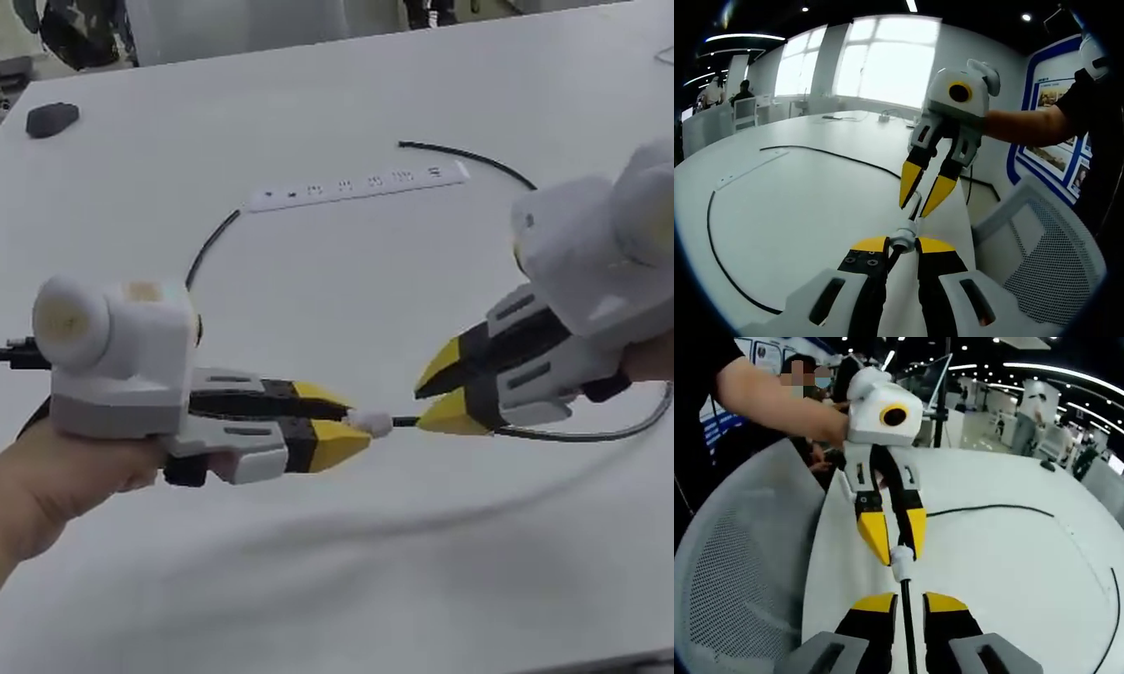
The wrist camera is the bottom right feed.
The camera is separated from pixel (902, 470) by 18.7cm.
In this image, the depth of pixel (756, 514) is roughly 20.3cm.
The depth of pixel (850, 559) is 25.3cm.
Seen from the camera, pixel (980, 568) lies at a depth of 24.1cm.
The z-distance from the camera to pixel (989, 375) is 395.1cm.
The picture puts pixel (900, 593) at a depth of 21.3cm.
